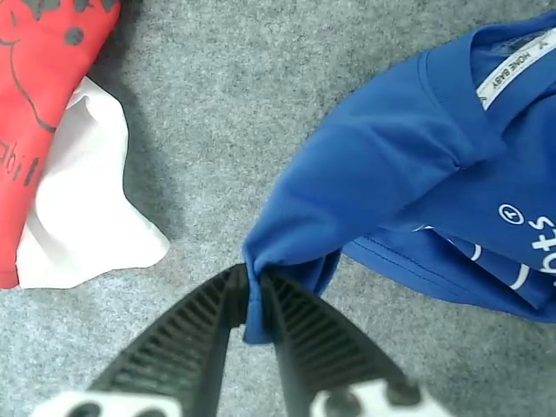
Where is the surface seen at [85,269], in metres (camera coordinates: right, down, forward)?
(-0.125, 0.040, 0.258)

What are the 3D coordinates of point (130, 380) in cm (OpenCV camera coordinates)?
(-3.0, 3.5, 8.0)

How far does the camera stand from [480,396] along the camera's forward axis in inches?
10.02

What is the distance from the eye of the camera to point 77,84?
214 millimetres

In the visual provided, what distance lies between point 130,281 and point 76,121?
4.24 inches

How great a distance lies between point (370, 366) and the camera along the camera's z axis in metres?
0.09

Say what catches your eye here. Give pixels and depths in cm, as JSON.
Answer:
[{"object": "loose cloth", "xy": [78, 208], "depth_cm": 23.4}]

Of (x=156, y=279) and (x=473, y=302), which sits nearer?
(x=473, y=302)

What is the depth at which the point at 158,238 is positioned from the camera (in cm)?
23.3

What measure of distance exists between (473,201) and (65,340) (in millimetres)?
274

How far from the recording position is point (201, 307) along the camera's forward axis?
106 mm

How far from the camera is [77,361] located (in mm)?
277

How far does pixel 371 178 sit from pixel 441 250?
92 mm

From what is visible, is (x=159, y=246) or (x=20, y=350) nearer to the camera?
(x=159, y=246)

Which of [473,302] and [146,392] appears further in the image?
[473,302]

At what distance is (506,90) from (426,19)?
2.82 inches

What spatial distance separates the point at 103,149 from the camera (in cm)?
23.5

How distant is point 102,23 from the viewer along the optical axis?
215 millimetres
